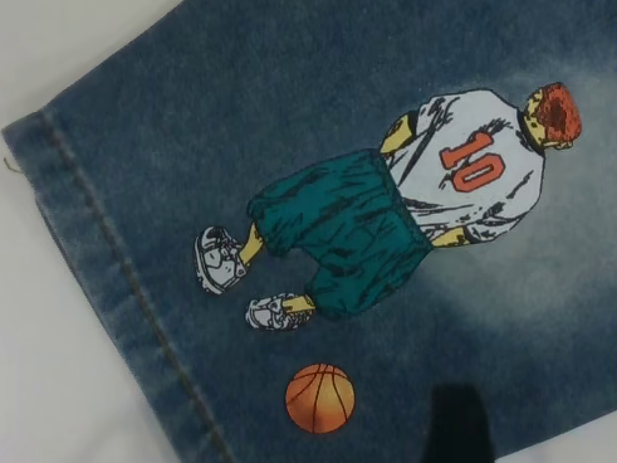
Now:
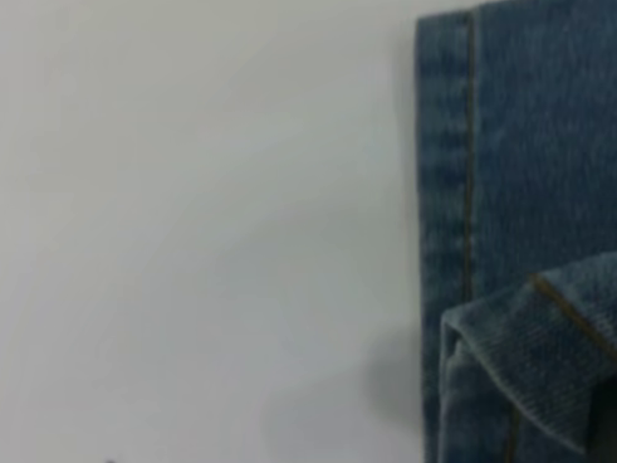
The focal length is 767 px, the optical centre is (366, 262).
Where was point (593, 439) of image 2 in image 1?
on the gripper
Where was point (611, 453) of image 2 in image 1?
on the gripper
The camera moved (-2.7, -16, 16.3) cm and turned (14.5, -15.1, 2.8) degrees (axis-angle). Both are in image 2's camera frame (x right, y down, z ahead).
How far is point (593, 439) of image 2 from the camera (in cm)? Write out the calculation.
Match in image 1: it moves with the camera, so can't triangulate
Depth by eye ≈ 12.4 cm
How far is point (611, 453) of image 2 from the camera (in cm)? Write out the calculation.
Match in image 1: it moves with the camera, so can't triangulate
Depth by eye ≈ 11.1 cm
